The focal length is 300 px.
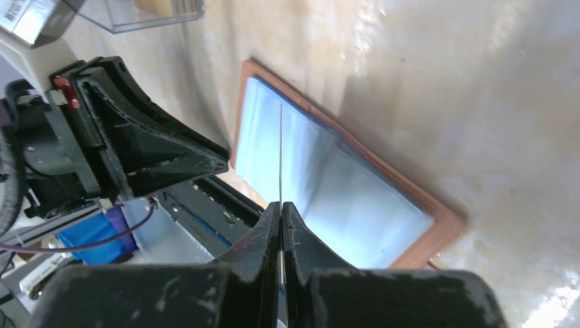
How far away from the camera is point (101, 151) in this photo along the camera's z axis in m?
0.213

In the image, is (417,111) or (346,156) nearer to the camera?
(417,111)

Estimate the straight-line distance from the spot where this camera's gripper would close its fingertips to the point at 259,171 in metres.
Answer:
0.087

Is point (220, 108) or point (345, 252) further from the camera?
point (220, 108)

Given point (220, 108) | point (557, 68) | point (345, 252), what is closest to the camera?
point (557, 68)

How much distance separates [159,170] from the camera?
240 mm

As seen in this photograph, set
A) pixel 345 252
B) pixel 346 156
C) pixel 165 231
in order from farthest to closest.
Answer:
pixel 165 231 > pixel 345 252 > pixel 346 156

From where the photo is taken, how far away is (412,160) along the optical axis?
14.4 centimetres

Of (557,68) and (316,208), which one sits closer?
(557,68)

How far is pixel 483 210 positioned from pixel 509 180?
1.9 cm

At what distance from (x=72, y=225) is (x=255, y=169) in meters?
0.748

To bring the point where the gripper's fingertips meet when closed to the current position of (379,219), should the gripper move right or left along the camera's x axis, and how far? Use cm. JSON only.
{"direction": "right", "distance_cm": 5.6}

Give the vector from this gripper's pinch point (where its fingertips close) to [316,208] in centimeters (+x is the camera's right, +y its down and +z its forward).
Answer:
(2.2, 0.8, 5.1)

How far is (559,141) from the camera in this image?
101mm

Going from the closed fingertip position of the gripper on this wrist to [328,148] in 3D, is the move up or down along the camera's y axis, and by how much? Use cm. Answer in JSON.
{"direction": "up", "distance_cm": 3.1}

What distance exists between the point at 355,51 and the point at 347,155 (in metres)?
0.055

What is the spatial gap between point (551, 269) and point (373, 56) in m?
0.117

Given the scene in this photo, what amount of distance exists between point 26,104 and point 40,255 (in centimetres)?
132.4

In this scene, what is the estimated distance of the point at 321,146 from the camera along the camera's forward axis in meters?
0.175

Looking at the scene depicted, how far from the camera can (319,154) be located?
0.582ft

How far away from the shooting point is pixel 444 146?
0.426 ft

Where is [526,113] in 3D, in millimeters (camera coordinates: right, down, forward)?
(84, -19, 105)

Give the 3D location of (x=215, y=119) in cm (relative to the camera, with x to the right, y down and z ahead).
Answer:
(-6.6, -4.2, 26.2)

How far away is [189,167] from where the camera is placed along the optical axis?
0.246m

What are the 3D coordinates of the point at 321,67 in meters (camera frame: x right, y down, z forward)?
(0.017, -0.053, 0.159)

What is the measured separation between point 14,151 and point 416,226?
26.3 cm

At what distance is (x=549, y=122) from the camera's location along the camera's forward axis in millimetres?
101
